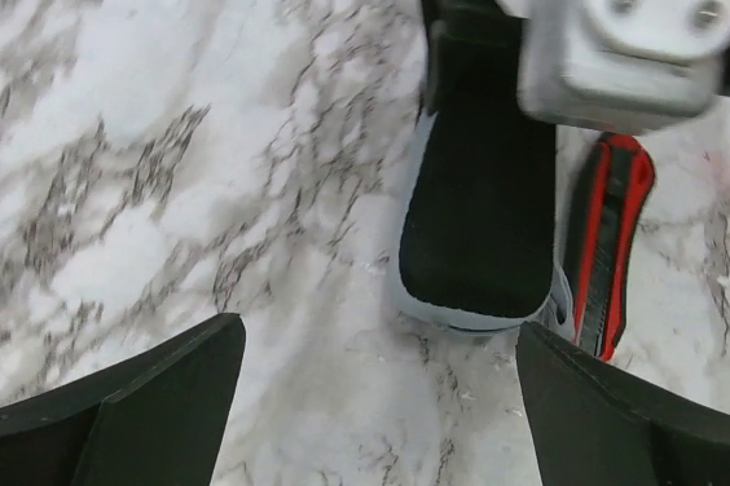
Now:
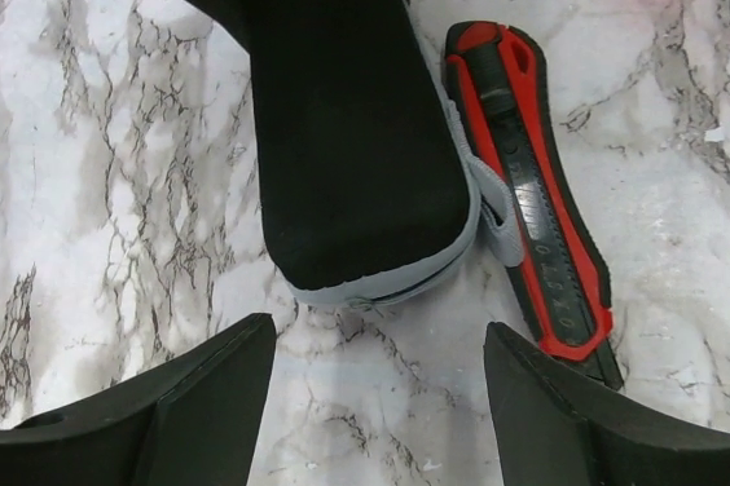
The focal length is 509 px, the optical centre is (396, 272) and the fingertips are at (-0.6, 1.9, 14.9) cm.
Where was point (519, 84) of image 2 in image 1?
[633, 189]
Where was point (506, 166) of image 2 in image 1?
[599, 230]
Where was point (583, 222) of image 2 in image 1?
[625, 290]
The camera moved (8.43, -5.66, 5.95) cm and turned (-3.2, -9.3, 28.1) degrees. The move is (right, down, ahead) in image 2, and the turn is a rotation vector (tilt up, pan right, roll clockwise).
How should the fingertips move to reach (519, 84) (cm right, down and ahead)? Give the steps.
Match in image 1: (633, 189)
Lens distortion: small
Without the rotation = (633, 189) rotated by (3.2, 9.3, -28.1) degrees = (660, 18)
Shift in x = 660 - 519 = 141 px
Pixels from centre = 660 - 396 = 264 px
Depth = (focal length · move right - pixels from centre · move ahead) / shift = (509 · 8.43 - 264 · 5.95) / 141 = (4290.87 - 1570.8) / 141 = 2720.07 / 141 = 19.3 cm
Right of the camera = (x - centre x) · depth / focal length = (519 - 396) · 19.3 / 509 = 4.7 cm
Down from the camera = (y - centre y) · depth / focal length = (84 - 272) · 19.3 / 509 = -7.1 cm
Offset = (right, down, depth) - fingertips = (4.7, -7.1, 19.3) - (-0.6, 1.9, 14.9) = (5.3, -9.0, 4.4) cm
Would closing now pinch that exact spot? no
